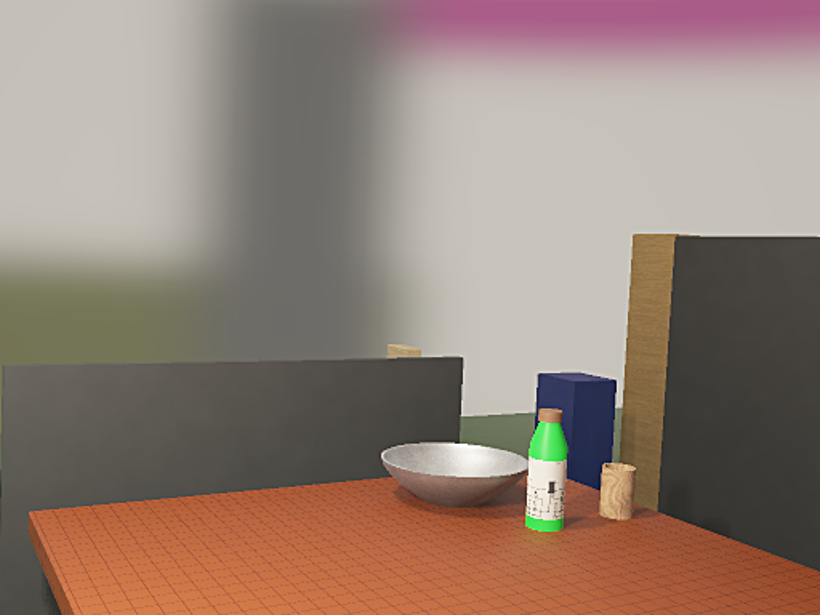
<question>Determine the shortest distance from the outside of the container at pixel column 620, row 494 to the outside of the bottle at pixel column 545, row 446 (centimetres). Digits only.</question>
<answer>8.0</answer>
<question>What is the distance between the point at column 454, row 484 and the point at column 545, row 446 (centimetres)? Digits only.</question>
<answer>13.0</answer>
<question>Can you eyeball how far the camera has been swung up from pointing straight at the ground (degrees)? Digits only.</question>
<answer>87</answer>
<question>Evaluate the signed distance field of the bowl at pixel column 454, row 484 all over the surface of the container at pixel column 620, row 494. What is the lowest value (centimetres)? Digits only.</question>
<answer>9.7</answer>
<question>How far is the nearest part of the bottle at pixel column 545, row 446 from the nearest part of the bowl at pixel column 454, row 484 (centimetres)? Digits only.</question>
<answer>2.8</answer>
